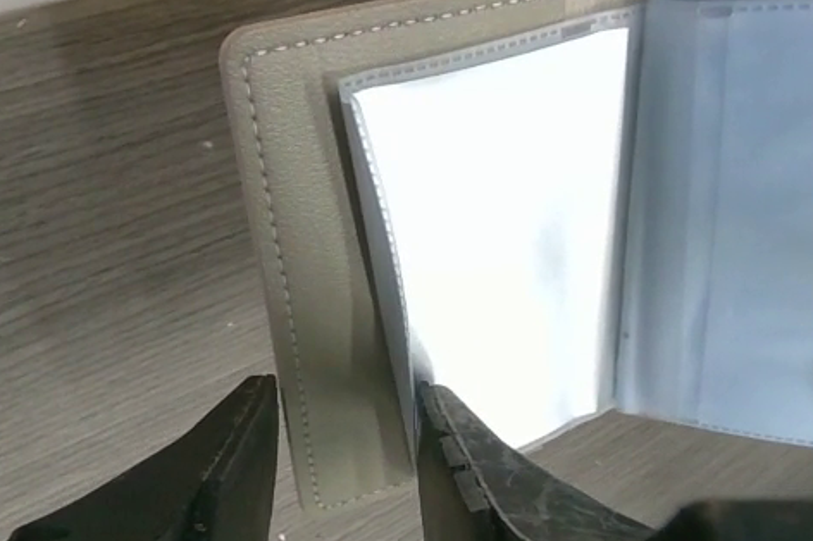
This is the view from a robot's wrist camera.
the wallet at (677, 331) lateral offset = Right by 3 inches
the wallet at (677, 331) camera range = 6 inches
